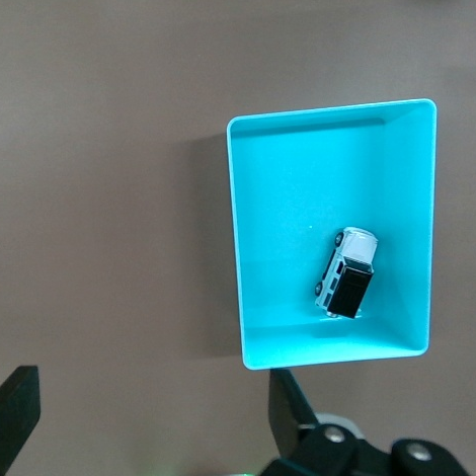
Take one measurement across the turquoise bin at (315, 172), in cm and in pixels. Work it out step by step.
Physical size ≈ 25.1 cm
Opposite edges: (235, 241), (432, 227)
Apparent size = √((432 − 235)² + (241 − 227)²) = 197 px
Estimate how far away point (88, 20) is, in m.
0.52
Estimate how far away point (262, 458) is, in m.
0.65
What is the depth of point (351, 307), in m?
0.54
